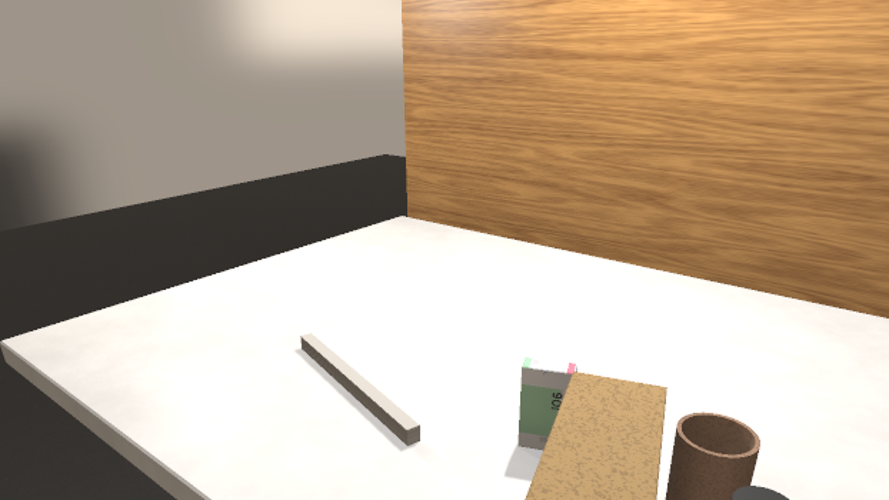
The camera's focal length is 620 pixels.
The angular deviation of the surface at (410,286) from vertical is 90 deg.
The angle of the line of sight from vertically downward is 72 deg.
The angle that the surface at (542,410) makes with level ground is 90 deg.
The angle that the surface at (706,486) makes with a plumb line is 1 deg.
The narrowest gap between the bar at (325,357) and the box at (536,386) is 83 millimetres.
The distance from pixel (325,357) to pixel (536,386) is 242 millimetres.
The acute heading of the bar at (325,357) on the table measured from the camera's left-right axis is 55 deg.
